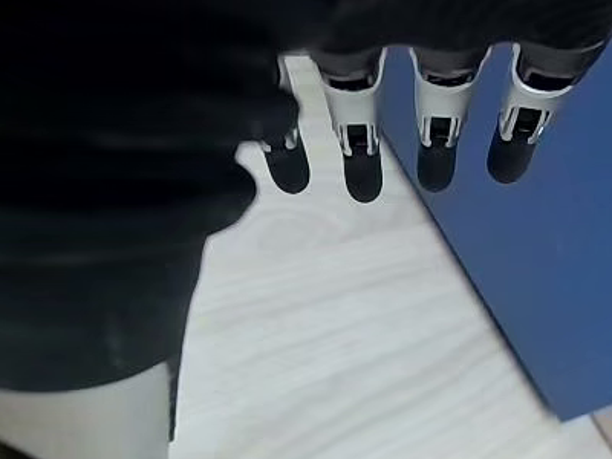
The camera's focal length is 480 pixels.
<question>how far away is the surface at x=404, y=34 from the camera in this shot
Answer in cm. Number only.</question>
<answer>8.0</answer>
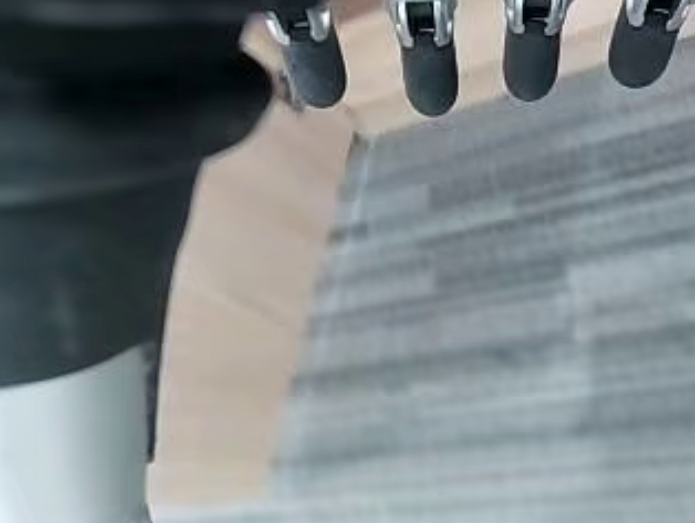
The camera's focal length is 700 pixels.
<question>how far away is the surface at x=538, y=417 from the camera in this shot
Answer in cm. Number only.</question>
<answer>64.1</answer>
